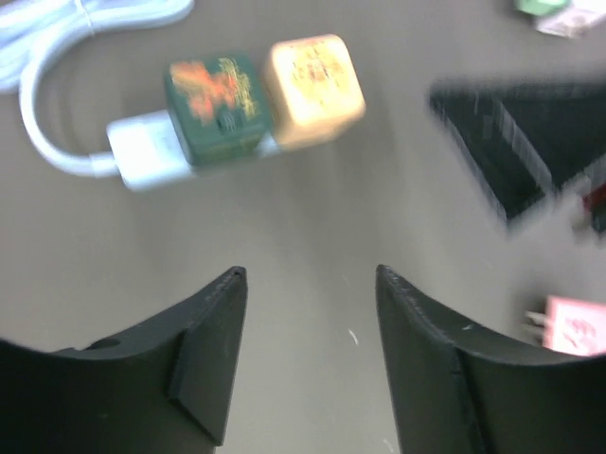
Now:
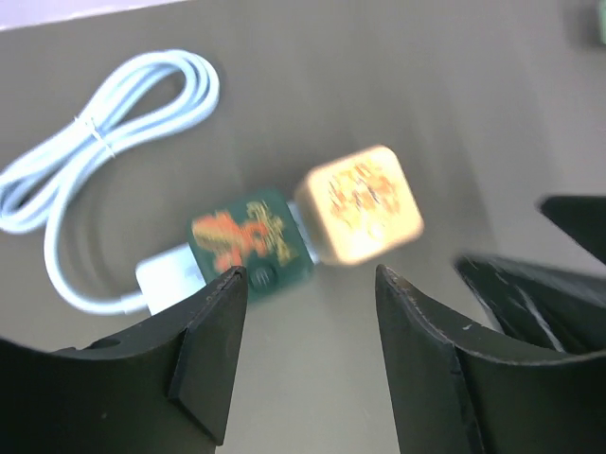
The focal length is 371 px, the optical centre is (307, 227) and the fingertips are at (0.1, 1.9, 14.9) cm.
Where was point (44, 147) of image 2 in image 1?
[20, 3]
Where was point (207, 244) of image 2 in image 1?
[182, 85]
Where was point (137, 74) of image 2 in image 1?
out of view
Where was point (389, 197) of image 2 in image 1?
[338, 75]
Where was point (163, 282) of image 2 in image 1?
[135, 149]
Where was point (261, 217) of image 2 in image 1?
[231, 72]
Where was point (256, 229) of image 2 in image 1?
[226, 81]
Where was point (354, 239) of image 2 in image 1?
[308, 106]
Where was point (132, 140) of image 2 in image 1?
[112, 21]
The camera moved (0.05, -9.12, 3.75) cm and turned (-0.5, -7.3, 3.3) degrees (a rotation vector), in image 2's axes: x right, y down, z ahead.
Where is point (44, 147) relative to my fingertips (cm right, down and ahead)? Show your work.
Match in image 1: (20, 3)
Lens distortion: small
Without the rotation = (20, 3) rotated by (0.5, 7.3, -3.3) degrees = (77, 32)
Shift in y = 32 - 147 = -115 px
Pixels from centre = 32 - 227 = -195 px
Depth = (focal length × move down - pixels from centre × move ahead) / shift = (371 × (-9.12) - (-195) × 3.75) / (-115) = (-3383.52 - (-731.25)) / (-115) = -2652.27 / (-115) = 23.1 cm
Right of the camera ≈ -16.7 cm
Down from the camera ≈ -5.1 cm
From the fingertips = (right, down, depth) - fingertips = (-16.7, -5.1, 23.1) - (0.1, 1.9, 14.9) = (-16.8, -7.0, 8.2) cm
Between the fingers? no
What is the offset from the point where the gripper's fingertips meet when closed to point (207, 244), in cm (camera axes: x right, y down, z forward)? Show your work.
Match in image 1: (182, 85)
Lens distortion: small
Without the rotation = (182, 85) rotated by (0.5, 7.3, -3.3) degrees = (225, 92)
Shift in y = 92 - 244 = -152 px
Pixels from centre = 92 - 227 = -135 px
Depth = (focal length × move down - pixels from centre × move ahead) / shift = (371 × (-9.12) - (-135) × 3.75) / (-152) = (-3383.52 - (-506.25)) / (-152) = -2877.27 / (-152) = 18.9 cm
Right of the camera = (x - centre x) × depth / focal length = (207 - 307) × 18.9 / 371 = -5.1 cm
Down from the camera = (y - centre y) × depth / focal length = (244 - 227) × 18.9 / 371 = 0.9 cm
From the fingertips = (right, down, depth) - fingertips = (-5.1, 0.9, 18.9) - (0.1, 1.9, 14.9) = (-5.2, -1.0, 4.0) cm
Between the fingers? no
